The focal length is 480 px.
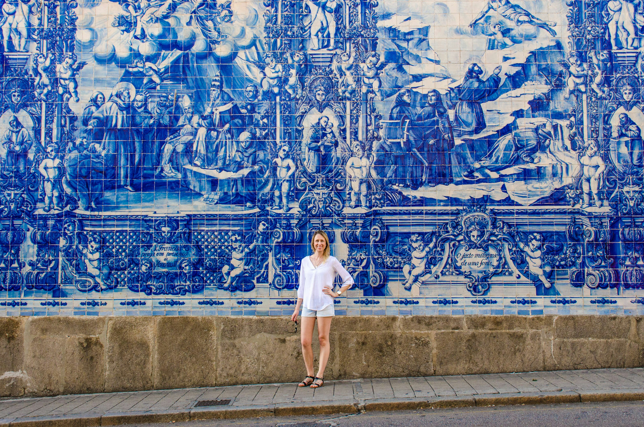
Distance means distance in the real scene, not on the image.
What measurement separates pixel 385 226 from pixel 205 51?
3234 mm

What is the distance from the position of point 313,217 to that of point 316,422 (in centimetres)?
241

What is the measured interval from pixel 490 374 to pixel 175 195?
4.48 m

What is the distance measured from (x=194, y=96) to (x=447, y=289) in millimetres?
4051

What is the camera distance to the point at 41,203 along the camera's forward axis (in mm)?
6027

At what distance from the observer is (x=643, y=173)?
19.9ft

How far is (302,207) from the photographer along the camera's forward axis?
5992mm

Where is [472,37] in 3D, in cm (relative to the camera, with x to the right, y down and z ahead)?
(196, -229, 618)

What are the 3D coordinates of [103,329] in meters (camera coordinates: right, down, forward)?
(-2.69, 1.42, 5.84)

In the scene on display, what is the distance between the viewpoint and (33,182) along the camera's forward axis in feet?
19.8

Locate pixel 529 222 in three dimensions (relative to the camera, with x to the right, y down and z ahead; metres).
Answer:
(2.62, 0.12, 6.00)

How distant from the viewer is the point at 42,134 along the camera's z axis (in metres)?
6.10

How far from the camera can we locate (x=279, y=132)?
6.07 meters

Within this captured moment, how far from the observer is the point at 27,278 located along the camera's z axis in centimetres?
596

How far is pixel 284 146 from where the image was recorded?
6051 mm

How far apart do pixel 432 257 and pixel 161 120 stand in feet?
12.6

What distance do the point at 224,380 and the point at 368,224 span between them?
2.60 meters

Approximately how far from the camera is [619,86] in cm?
614
